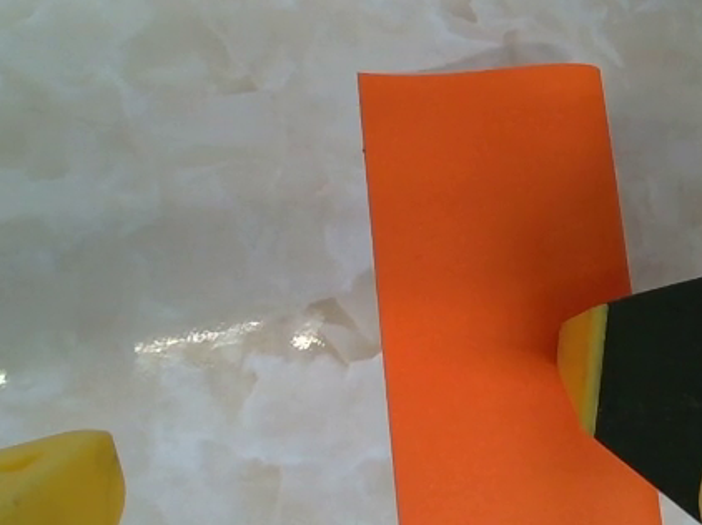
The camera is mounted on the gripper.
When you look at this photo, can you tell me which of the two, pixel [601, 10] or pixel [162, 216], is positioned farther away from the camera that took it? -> Pixel [601, 10]
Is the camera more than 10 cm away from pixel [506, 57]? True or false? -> True
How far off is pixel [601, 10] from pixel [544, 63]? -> 4.1 cm
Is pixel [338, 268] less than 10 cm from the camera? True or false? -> False
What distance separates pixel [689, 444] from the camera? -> 13.8 cm
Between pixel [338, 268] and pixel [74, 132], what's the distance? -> 8.0 cm
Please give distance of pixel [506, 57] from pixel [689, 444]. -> 14.6 cm
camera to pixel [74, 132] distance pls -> 17.2 cm
